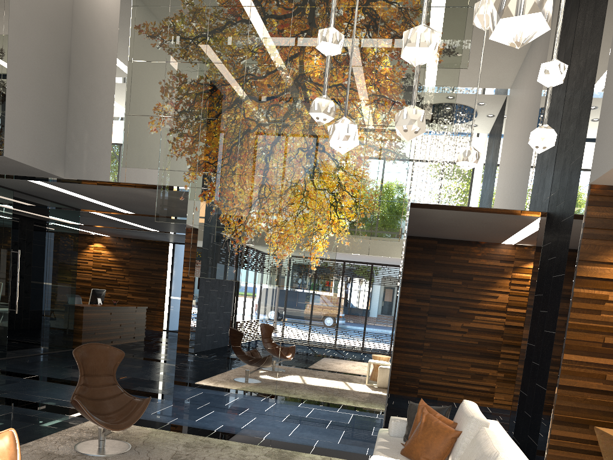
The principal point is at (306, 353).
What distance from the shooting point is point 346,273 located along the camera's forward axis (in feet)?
20.8

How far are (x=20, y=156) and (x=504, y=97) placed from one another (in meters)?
5.67

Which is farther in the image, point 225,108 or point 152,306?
point 152,306

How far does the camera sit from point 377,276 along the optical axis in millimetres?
6266

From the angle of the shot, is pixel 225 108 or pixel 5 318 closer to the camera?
pixel 225 108

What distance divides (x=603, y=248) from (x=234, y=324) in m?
4.16

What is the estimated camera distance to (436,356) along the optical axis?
9.07 m

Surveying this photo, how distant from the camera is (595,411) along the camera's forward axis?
466 cm

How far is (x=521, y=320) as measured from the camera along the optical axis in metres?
8.74

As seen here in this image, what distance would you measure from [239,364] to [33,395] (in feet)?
8.46

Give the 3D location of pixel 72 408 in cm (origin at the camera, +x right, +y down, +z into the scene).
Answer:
(-274, 63, 603)

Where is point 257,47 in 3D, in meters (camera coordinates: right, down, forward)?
(-0.52, -3.20, 5.38)

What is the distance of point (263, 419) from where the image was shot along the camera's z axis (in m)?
6.44

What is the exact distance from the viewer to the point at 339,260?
20.8 ft

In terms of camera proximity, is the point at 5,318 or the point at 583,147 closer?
the point at 583,147

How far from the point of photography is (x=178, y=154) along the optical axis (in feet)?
18.5

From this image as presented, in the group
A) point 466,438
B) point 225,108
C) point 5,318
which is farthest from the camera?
point 5,318

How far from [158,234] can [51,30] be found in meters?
7.59

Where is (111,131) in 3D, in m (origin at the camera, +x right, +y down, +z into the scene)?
(-2.56, -2.91, 6.76)

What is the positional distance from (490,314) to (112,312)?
318 inches

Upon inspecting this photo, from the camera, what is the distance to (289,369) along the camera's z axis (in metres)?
6.58

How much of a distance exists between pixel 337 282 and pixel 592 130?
9.88ft

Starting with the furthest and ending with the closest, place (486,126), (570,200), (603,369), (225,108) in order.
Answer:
(486,126) > (225,108) > (570,200) > (603,369)
